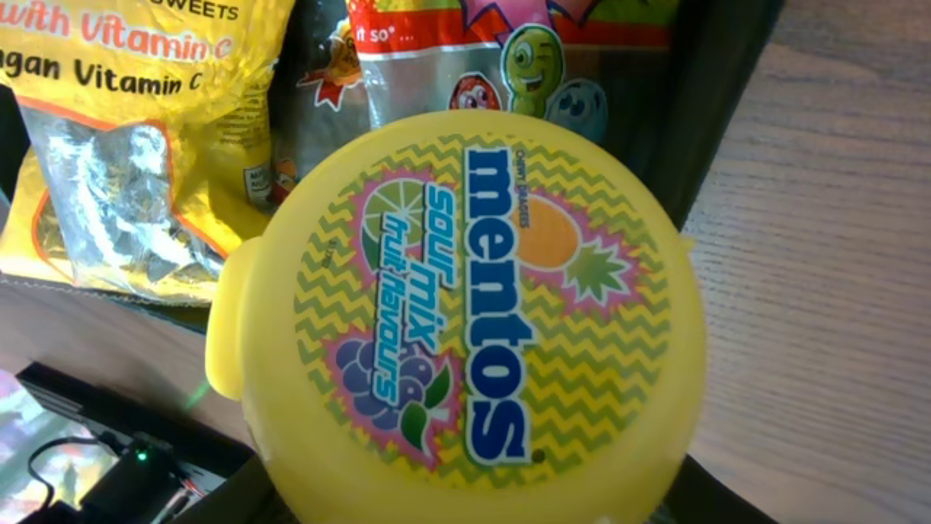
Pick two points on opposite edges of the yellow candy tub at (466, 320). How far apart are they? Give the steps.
Physical size ≈ 7.4 cm
Edge pixels: (211, 317), (703, 317)
Size in pixels = 703 − 211 = 492 px
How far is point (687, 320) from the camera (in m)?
0.066
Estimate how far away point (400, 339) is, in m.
0.063
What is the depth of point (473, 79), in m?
0.123
